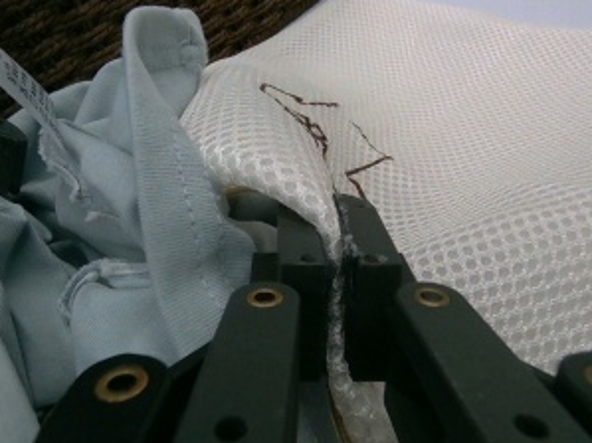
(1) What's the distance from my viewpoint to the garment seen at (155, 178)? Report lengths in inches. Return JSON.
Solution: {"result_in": 4}
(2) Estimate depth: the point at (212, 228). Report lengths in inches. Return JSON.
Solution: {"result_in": 4}
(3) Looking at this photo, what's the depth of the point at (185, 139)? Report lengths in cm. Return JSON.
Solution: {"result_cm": 10}
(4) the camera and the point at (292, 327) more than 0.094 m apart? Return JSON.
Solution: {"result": false}
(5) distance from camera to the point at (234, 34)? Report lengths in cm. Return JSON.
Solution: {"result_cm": 30}
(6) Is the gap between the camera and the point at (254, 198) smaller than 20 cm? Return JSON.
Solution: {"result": true}
